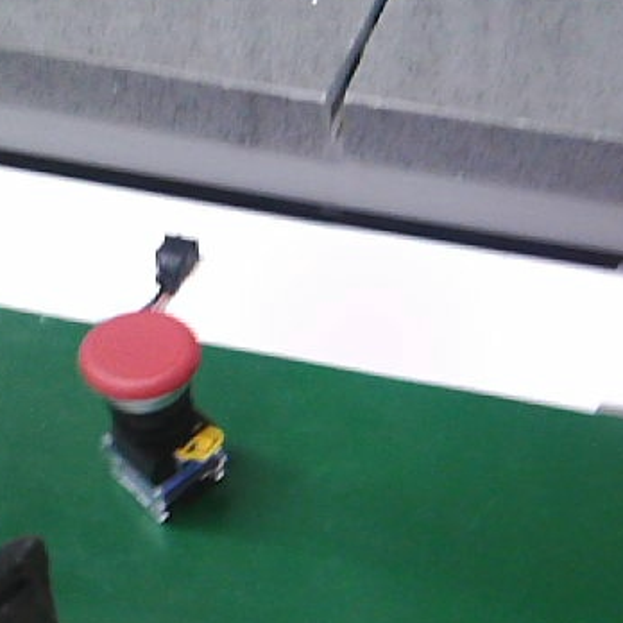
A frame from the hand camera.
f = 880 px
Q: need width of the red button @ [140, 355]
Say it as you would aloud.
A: three centimetres
